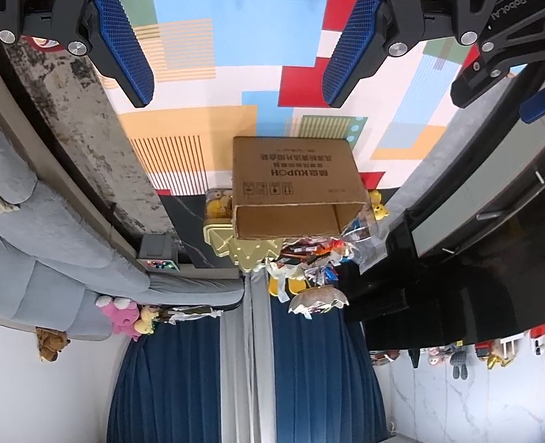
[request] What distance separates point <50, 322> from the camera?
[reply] That's 1.39 m.
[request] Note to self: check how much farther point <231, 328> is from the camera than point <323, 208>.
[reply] Roughly 2.10 m farther from the camera.
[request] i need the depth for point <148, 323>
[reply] It's 2.39 m away.
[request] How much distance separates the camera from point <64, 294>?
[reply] Its depth is about 1.52 m.
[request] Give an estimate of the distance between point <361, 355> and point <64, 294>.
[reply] Around 2.91 m.
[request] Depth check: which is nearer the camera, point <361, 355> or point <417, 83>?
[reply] It's point <417, 83>.
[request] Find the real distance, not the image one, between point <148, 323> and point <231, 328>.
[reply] About 0.85 m.
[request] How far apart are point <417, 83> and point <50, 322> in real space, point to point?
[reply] Roughly 2.32 m.
